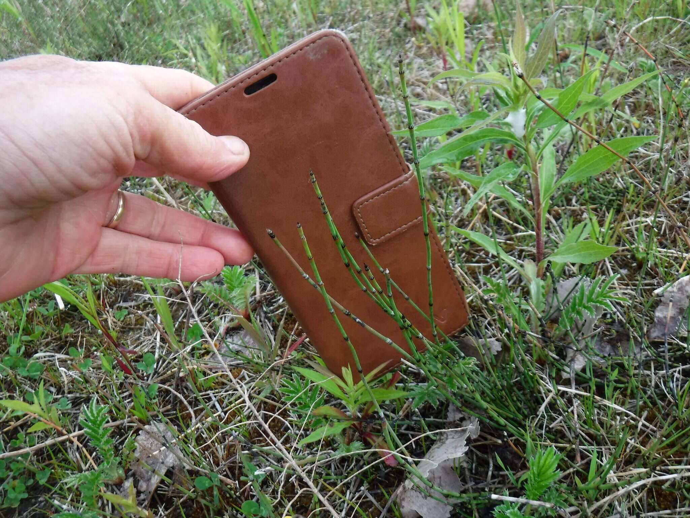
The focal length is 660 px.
Which has the larger distance to the camera, the brown leather phone case at (349, 185) or the green segmented stem at (422, 195)?
(A) the green segmented stem
(B) the brown leather phone case
Answer: B
Before the grasp: does the brown leather phone case at (349, 185) fit within a 5 in grip aperture?
(A) Yes
(B) No
Answer: A
Measure the brown leather phone case at (349, 185) for me, longest side.
(A) 2.9 in
(B) 6.3 in
(C) 13.7 in
(D) 29.7 in
Answer: B
